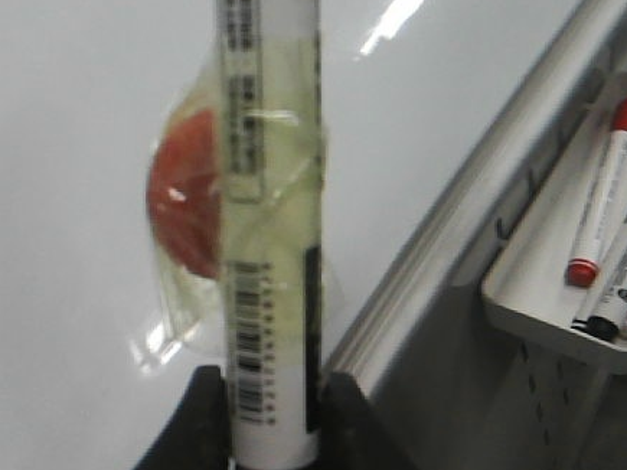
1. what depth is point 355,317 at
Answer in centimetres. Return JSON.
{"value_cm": 22.4}
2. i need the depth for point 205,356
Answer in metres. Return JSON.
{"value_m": 0.206}
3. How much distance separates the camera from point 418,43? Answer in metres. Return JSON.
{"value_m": 0.257}
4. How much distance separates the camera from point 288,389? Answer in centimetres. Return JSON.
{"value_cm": 9.8}
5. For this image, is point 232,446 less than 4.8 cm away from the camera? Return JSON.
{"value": false}
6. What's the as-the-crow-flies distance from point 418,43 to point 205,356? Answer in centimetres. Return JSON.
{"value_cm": 13.5}
